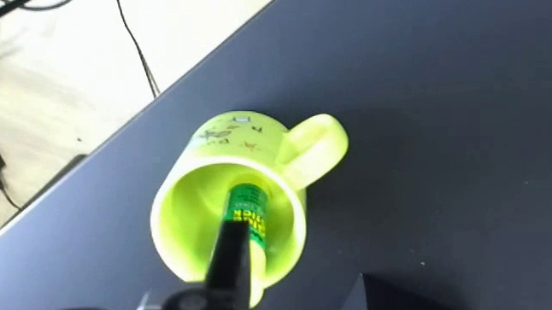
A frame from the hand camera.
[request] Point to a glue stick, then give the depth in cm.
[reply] (244,207), 38.5cm
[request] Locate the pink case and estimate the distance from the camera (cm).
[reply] Not in this picture.
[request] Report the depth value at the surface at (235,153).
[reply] 34.3cm.
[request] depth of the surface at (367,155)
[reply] 43.0cm.
